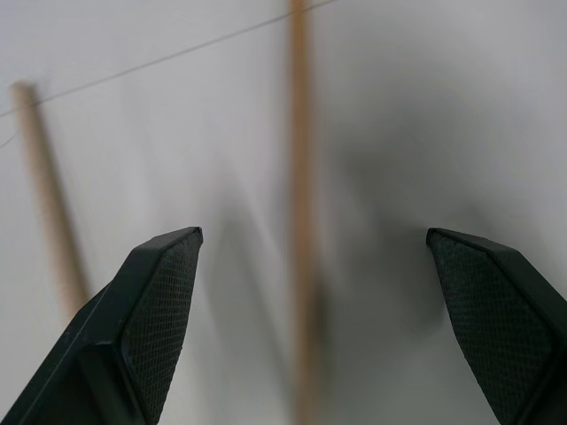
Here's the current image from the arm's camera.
Q1. How far away from the viewer does the spot at pixel <290, 367> sit, in meters? No need to be exact. Leave out the unit.
A1. 0.10

Q2. From where this photo was taken, how far away is the spot at pixel <399, 296>, in meters? No need to be exact. Leave out the unit.
A2. 0.10

Q3. Next, the distance between the spot at pixel <250, 346> and the spot at pixel <488, 255>. Report lengths in meters. No need to be exact. Leave out the unit.
A3. 0.07

Q4. Tell which is farther away: the spot at pixel <488, 255> or the spot at pixel <372, 182>.
A4. spot at pixel <372, 182>

